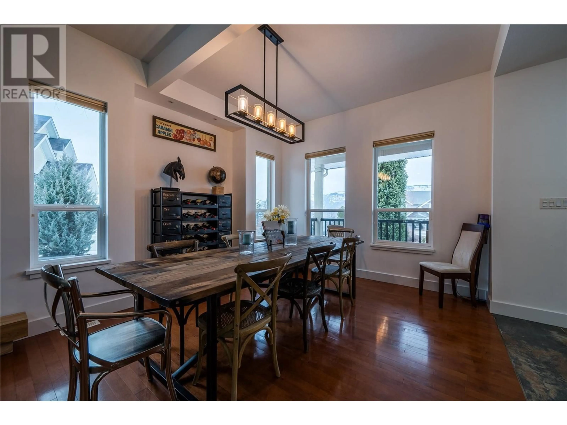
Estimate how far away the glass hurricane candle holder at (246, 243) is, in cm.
219.3
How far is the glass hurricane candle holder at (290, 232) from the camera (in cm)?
271.7
